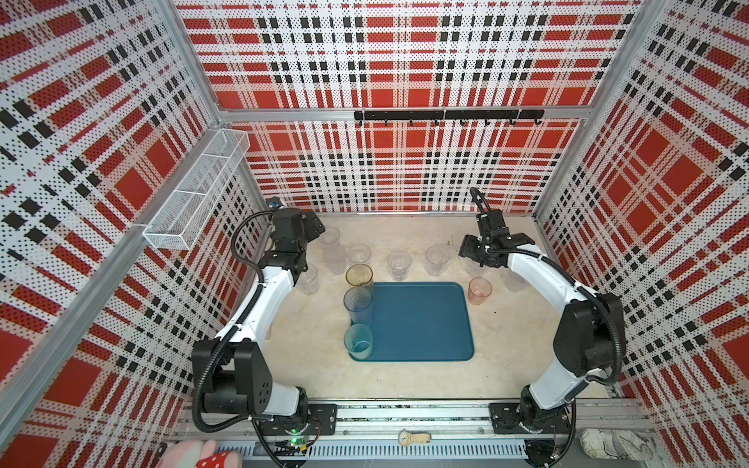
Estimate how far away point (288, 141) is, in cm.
100.8
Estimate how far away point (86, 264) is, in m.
0.533
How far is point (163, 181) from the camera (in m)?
0.710
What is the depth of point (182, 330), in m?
0.771
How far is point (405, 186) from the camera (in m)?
1.194
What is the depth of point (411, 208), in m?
1.280
